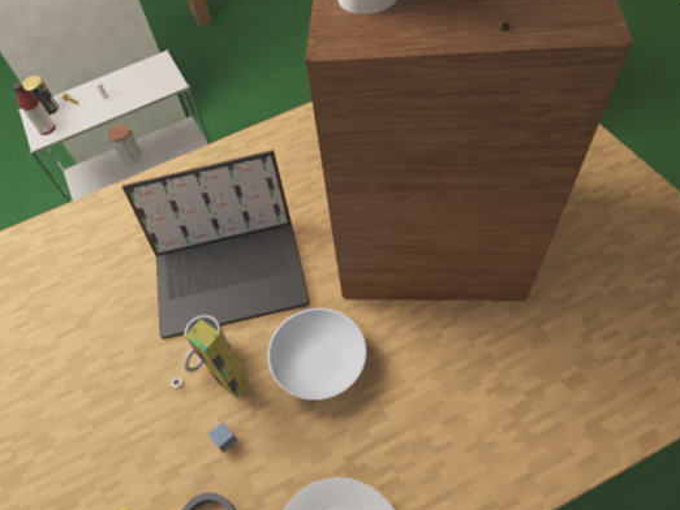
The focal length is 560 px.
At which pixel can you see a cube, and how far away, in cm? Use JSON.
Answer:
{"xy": [223, 437], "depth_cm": 94.7}

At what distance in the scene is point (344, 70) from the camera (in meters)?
0.662

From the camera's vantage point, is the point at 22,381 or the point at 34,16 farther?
the point at 34,16

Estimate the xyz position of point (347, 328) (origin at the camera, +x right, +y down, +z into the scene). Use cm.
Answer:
(1.3, 13.9, 105.1)

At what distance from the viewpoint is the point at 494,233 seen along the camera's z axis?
0.914 metres

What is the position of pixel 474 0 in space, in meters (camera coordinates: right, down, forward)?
(0.162, -0.308, 0.690)

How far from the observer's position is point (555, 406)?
38.25 inches

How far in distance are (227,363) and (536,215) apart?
21.65 inches

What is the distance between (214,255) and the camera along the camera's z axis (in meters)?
1.192

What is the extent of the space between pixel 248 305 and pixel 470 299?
1.446ft

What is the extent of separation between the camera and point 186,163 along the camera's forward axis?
54.06 inches

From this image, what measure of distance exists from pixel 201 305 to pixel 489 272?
1.860ft

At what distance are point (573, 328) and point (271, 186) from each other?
644mm

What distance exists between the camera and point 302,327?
1.069 metres

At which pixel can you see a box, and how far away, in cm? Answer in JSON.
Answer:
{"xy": [218, 358], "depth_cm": 89.2}

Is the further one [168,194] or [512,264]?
[168,194]

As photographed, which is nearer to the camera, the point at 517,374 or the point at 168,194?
the point at 517,374

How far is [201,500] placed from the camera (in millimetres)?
901

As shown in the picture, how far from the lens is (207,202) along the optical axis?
44.91 inches
